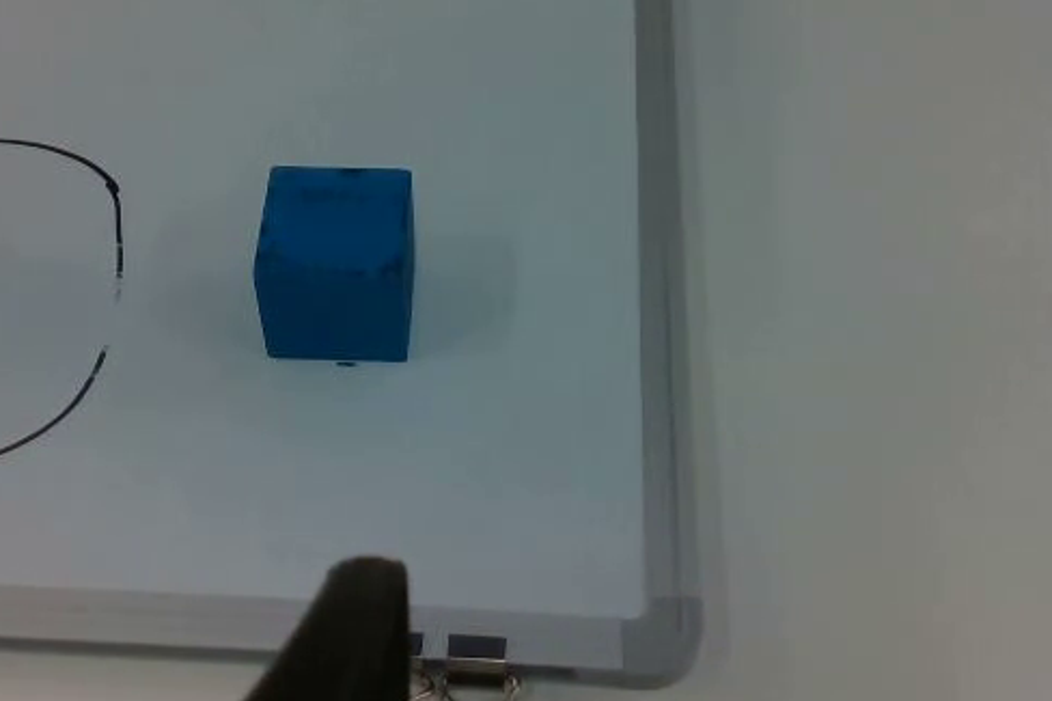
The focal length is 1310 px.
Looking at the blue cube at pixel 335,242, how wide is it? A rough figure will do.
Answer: Roughly 5 centimetres.
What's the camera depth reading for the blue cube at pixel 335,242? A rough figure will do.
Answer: Roughly 43 centimetres.
